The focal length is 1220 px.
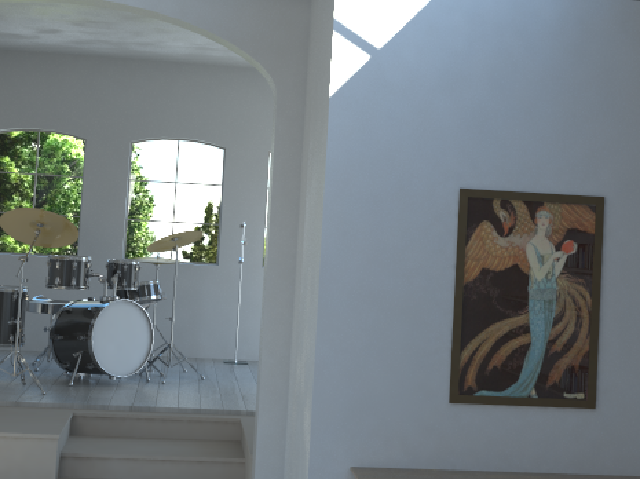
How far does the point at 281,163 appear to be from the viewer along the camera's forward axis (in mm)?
7170

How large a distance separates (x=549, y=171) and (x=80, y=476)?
3.84m

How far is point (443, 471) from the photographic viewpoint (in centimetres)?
596

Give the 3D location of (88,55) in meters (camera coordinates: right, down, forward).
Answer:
(-2.30, -1.83, 12.08)

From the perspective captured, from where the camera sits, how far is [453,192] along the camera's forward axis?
19.7ft

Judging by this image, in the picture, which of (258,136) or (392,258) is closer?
(392,258)

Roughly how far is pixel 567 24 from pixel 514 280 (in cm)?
131

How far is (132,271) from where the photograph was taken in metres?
10.3

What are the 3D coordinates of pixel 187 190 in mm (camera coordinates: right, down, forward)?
(-1335, -498, 12348)

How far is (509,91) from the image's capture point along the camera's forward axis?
6.02 m

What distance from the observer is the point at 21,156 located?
12.2 metres

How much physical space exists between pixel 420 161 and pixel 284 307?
1.60 m

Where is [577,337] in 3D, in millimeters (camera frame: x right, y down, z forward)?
(1273, 484, 6068)

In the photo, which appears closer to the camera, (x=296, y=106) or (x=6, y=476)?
(x=296, y=106)

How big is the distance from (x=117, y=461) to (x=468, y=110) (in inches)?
141

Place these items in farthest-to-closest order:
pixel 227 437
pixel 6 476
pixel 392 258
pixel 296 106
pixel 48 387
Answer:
pixel 48 387, pixel 227 437, pixel 6 476, pixel 296 106, pixel 392 258

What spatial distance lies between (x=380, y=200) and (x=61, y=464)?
10.8ft

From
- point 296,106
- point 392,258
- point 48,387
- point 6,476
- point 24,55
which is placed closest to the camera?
point 392,258

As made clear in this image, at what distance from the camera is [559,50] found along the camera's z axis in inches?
238

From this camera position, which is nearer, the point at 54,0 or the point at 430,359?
the point at 430,359

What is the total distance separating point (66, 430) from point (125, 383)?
67.2 inches

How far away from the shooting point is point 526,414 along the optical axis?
6047mm

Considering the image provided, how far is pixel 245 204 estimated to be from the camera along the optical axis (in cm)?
1231
